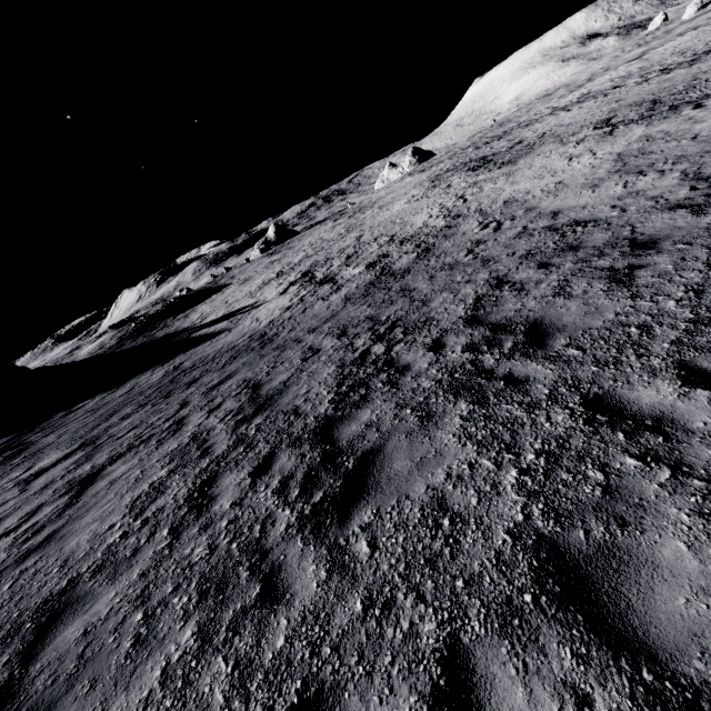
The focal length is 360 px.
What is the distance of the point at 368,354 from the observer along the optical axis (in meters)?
8.59

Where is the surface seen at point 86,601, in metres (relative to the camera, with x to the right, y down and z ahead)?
(-3.36, 3.07, 4.43)

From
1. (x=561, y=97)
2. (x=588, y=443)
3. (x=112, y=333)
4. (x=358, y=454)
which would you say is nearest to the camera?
(x=588, y=443)

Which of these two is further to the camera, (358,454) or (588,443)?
(358,454)

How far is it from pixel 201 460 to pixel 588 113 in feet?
132

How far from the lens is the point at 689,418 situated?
3555 millimetres

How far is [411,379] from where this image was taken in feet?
21.6

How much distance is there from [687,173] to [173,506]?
51.2 feet

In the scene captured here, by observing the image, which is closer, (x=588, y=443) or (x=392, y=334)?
(x=588, y=443)

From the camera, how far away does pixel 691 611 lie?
7.39ft

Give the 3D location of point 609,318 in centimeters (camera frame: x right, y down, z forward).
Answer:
(411, -60, 575)

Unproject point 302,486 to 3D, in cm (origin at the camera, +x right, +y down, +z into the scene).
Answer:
(-73, 180, 491)

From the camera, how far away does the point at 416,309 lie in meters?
10.2

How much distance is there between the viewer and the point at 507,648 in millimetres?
2436

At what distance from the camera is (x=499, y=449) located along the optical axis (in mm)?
4145

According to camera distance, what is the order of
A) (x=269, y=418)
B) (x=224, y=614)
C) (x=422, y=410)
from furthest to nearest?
(x=269, y=418), (x=422, y=410), (x=224, y=614)

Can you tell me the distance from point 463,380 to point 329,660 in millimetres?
4148

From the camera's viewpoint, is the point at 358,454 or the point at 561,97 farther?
the point at 561,97

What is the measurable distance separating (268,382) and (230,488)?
4244 mm

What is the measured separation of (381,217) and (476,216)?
20874 mm

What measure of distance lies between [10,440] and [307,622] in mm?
19394

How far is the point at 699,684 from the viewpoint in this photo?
1.97 metres

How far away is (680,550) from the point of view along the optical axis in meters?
2.57
